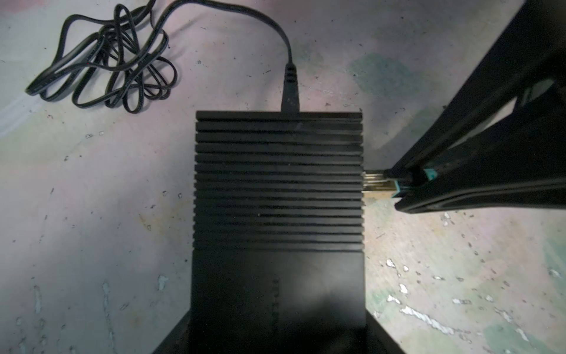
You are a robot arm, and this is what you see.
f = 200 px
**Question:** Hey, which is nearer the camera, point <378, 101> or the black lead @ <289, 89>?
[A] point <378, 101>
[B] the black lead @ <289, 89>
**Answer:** [B] the black lead @ <289, 89>

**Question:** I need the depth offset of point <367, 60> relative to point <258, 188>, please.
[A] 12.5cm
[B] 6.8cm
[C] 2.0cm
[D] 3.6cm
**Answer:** [B] 6.8cm

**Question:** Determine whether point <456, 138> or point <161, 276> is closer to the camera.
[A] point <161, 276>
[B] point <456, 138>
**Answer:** [B] point <456, 138>

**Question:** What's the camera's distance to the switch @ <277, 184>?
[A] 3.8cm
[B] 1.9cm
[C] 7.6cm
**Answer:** [C] 7.6cm

